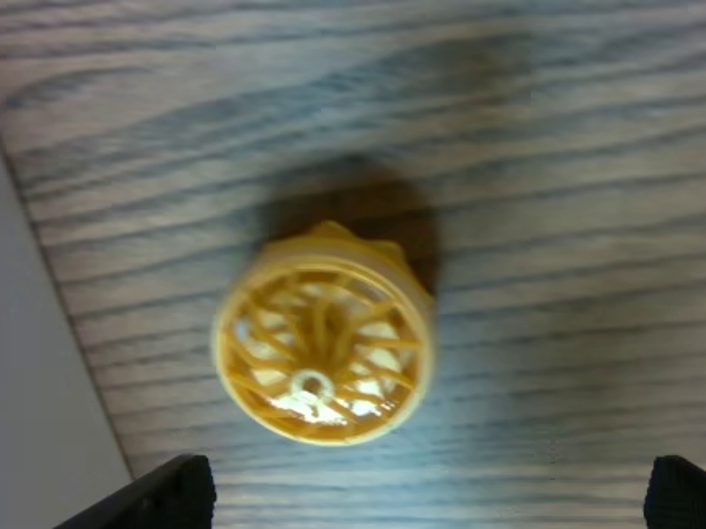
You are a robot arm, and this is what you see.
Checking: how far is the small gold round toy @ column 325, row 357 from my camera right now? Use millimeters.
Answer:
~114 millimeters
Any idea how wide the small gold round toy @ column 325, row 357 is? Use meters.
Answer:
~0.049 meters
